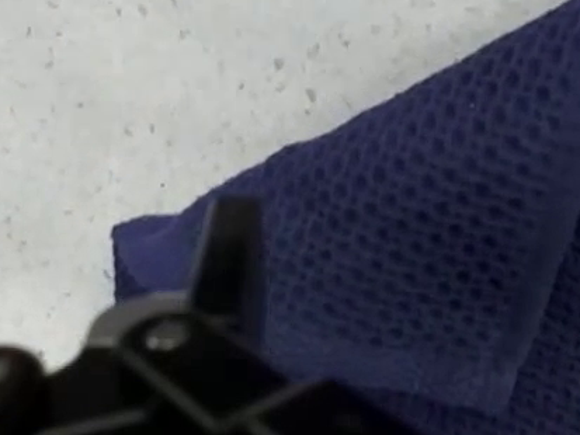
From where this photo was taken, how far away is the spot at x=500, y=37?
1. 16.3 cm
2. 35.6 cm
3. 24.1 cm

3

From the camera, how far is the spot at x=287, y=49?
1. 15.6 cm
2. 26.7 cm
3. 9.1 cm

2

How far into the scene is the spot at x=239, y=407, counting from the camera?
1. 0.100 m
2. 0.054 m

1

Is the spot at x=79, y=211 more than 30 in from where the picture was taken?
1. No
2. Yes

1

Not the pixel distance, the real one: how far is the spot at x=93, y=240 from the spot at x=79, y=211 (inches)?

0.4 in

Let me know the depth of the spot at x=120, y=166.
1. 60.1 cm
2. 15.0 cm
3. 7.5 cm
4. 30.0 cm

4

